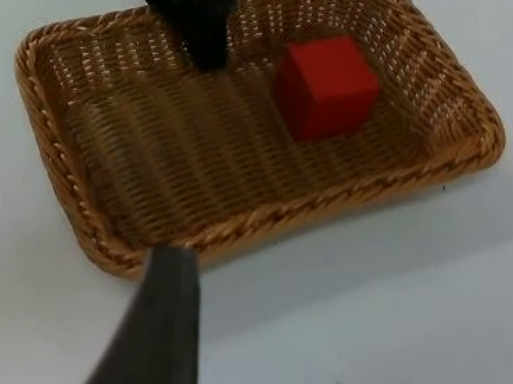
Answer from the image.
### To reach the red block at pixel 326,82, which way would the basket at pixel 162,151 need to slide across the image, right or left?
Right.

### Is the red block at pixel 326,82 too broad to fit between fingers with a 36mm opening? Answer yes or no.
Yes.

### which way does the basket at pixel 162,151 move in the image to get to the red block at pixel 326,82, up or down?
Up.

